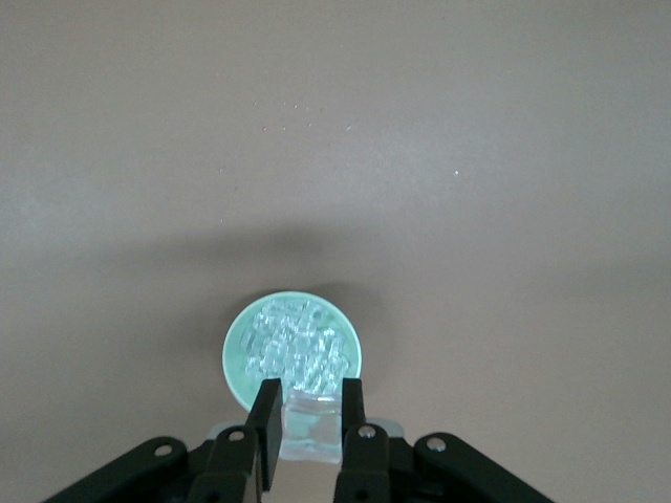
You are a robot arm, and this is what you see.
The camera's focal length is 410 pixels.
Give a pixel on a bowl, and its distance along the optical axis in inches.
(238, 363), 16 inches
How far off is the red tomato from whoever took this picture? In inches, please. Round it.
I can't answer that: there isn't a red tomato in the photo.
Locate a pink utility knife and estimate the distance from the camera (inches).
I can't answer that: there isn't a pink utility knife in the photo.
